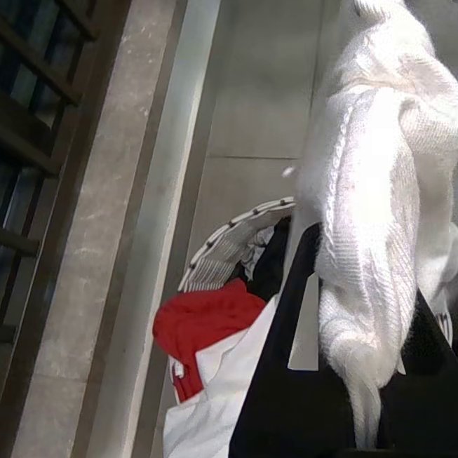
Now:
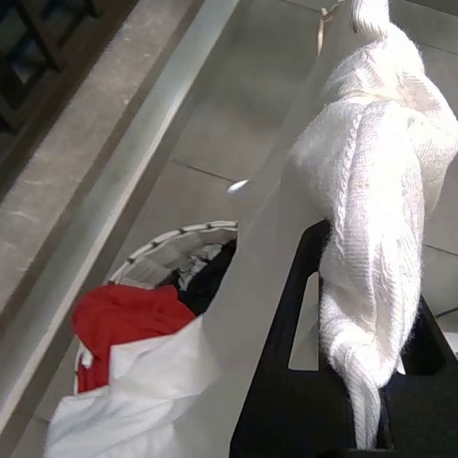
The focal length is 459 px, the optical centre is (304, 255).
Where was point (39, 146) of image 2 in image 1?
[82, 182]
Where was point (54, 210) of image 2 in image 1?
[112, 237]
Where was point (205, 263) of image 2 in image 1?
[263, 248]
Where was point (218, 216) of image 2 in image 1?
[265, 197]
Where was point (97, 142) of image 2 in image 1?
[131, 162]
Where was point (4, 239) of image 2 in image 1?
[78, 276]
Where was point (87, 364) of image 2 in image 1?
[180, 374]
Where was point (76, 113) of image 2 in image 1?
[104, 140]
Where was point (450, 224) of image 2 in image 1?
out of view
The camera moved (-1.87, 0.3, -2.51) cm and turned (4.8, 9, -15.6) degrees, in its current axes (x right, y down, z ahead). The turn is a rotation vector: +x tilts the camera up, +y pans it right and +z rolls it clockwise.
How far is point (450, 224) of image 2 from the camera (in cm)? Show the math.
Match in image 1: out of view, so can't triangulate
Estimated depth: about 106.7 cm
